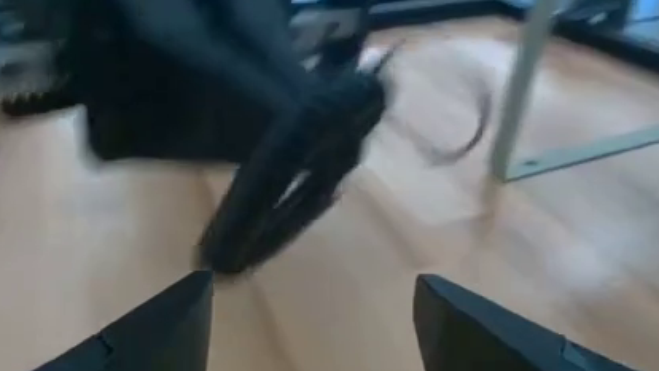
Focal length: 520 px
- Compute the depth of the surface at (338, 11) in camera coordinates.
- It's 0.206 m away.
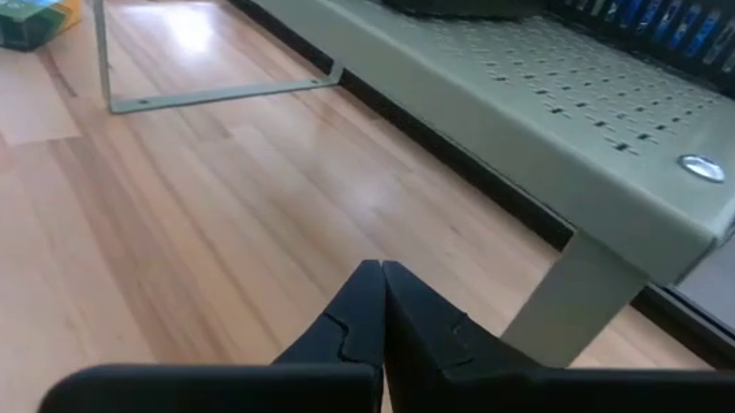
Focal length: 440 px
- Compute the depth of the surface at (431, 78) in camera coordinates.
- It's 0.103 m away.
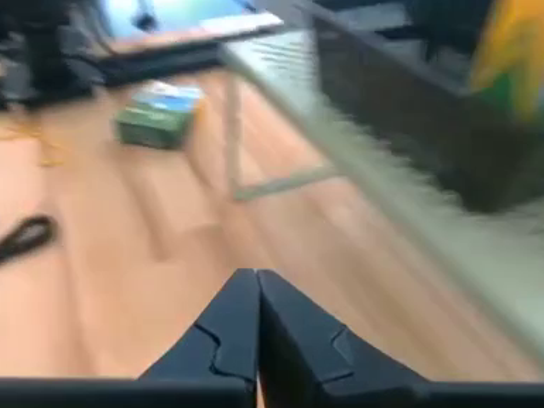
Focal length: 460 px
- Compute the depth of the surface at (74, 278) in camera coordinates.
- It's 0.361 m away.
